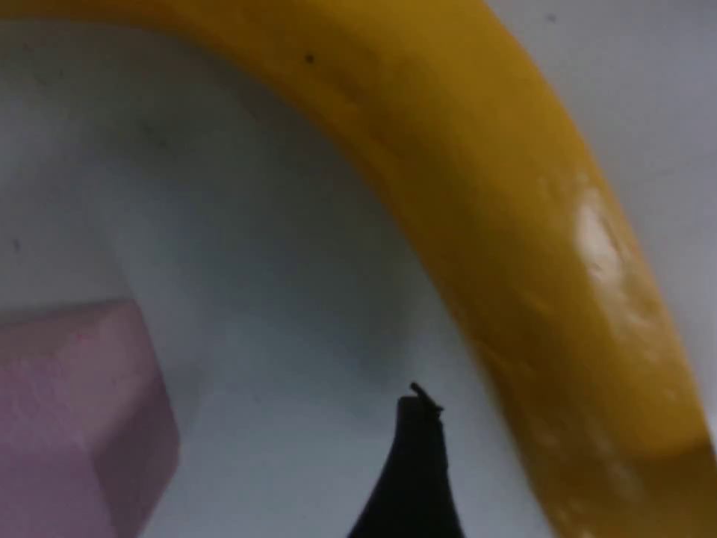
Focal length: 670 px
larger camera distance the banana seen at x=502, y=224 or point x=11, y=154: point x=11, y=154
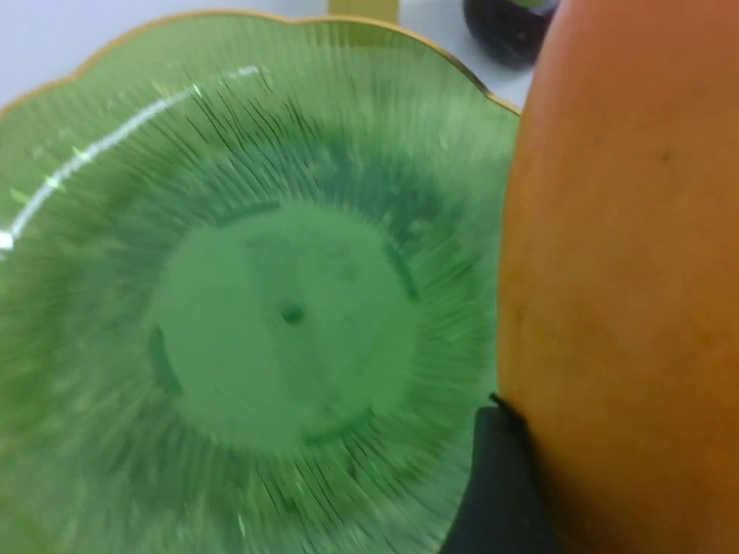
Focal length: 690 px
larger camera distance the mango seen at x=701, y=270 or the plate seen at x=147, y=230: plate
